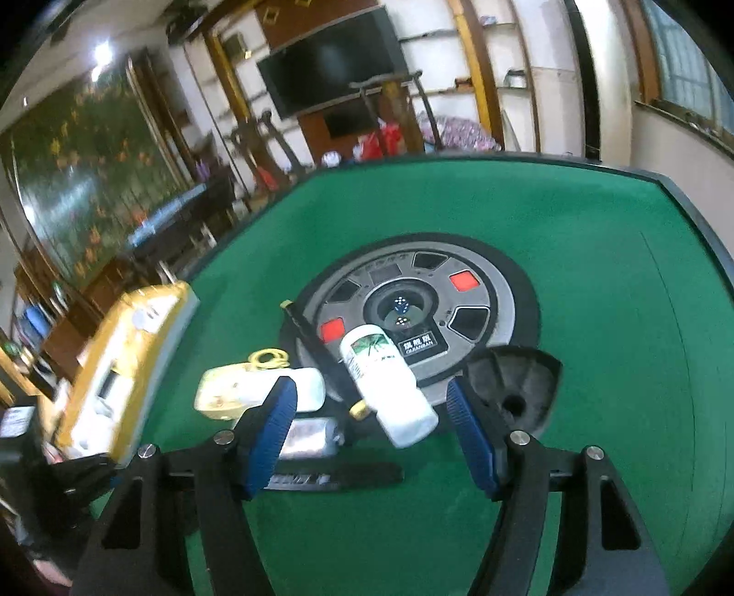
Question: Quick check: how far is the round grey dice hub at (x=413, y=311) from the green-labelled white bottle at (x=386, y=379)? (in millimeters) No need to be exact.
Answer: That's roughly 77 mm.

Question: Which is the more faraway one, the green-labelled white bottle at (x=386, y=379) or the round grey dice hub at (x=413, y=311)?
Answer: The round grey dice hub, by depth.

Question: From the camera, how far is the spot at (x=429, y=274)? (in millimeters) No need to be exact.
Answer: 235 mm.

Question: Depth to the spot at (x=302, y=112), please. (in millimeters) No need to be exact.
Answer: Somewhere near 1828 mm.

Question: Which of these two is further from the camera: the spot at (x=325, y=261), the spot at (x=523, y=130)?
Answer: The spot at (x=523, y=130) is further away.

